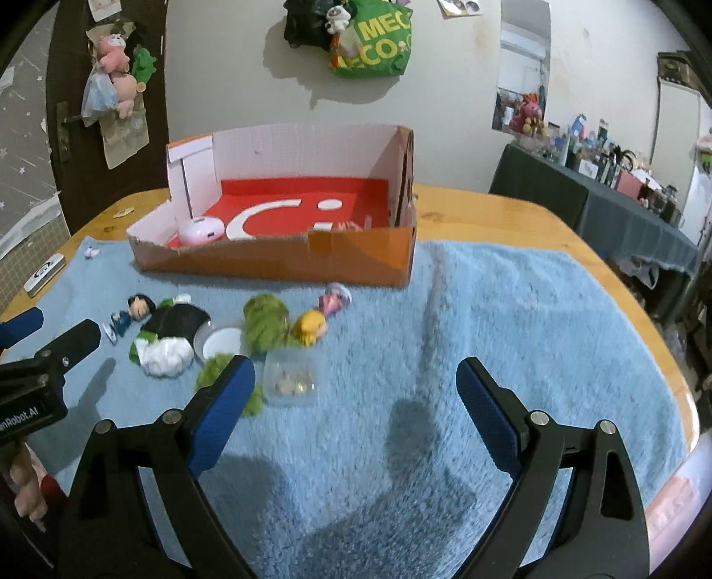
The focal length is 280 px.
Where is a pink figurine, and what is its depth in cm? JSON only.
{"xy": [337, 298], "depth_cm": 19.0}
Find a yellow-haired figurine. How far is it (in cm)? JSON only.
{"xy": [310, 326], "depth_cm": 16.6}
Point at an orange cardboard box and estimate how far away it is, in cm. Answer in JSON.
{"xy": [367, 151], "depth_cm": 33.9}
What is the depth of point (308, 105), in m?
1.09
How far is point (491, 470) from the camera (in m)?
0.10
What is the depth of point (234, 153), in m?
0.35
